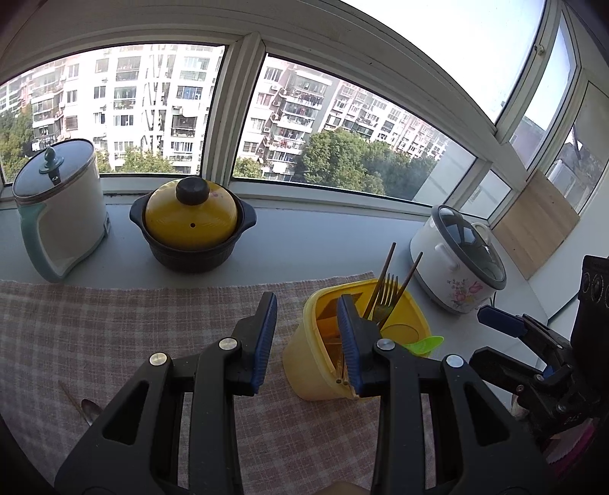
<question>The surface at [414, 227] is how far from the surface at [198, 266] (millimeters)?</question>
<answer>Estimated: 671 mm.</answer>
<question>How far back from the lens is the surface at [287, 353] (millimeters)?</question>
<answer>I'd estimate 271 mm.</answer>
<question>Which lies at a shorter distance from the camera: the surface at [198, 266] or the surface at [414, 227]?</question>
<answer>The surface at [198, 266] is nearer the lens.</answer>
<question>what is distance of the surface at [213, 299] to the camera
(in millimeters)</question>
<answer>Depth: 320 mm.</answer>
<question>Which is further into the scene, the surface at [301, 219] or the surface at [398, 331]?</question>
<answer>The surface at [301, 219] is the more distant one.</answer>
